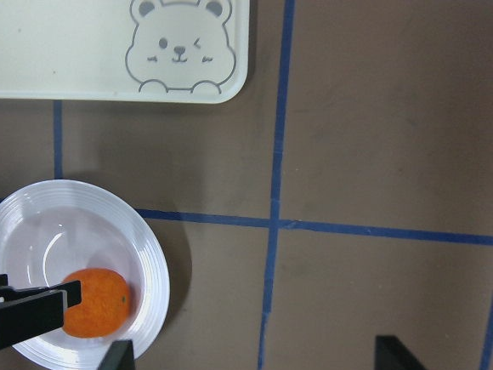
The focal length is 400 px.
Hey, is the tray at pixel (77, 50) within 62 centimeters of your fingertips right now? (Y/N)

Y.

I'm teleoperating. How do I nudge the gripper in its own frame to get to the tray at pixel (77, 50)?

Left: 16.7 centimeters, then up: 19.1 centimeters, then forward: 28.1 centimeters.

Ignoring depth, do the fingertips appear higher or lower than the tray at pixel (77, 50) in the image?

Lower.

